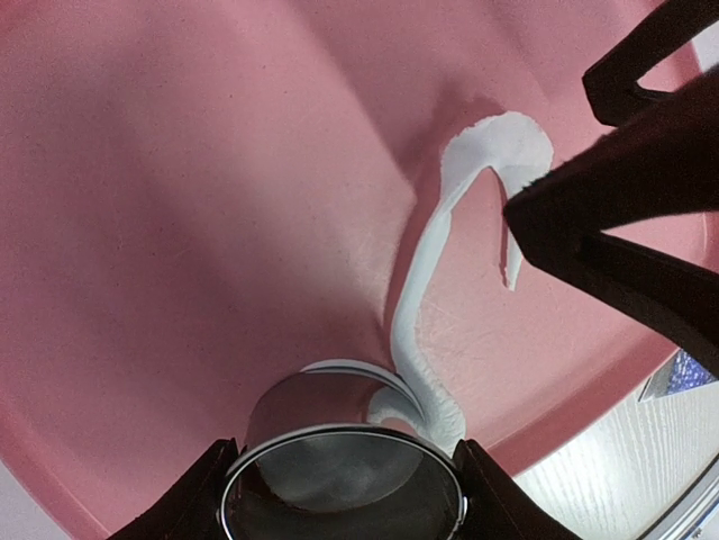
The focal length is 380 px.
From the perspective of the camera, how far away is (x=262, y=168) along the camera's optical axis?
0.310 feet

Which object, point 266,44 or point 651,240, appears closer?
point 266,44

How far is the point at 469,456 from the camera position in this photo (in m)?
0.07

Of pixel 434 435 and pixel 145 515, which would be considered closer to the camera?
pixel 145 515

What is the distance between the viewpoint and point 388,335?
10.9 cm

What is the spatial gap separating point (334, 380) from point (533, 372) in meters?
0.07

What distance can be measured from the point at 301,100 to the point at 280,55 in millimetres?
14

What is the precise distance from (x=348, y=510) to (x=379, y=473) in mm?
16

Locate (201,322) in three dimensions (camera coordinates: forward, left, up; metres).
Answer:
(0.100, 0.041, -0.016)

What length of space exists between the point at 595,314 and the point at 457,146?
0.270 ft

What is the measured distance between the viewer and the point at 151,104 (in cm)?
8.6

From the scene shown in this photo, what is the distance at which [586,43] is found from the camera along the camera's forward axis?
0.10m

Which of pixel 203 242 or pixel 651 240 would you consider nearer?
pixel 203 242

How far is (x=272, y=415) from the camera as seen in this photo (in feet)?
0.30

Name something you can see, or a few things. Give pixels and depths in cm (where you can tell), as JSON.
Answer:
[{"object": "ring cutter", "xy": [337, 433]}, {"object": "dough scrap", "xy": [421, 281], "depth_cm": 10.6}]

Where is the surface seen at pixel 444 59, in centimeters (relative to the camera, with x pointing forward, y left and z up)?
(9.5, -2.7, 5.7)

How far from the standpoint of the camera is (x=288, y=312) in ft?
0.34

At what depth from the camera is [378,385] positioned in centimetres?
10.6
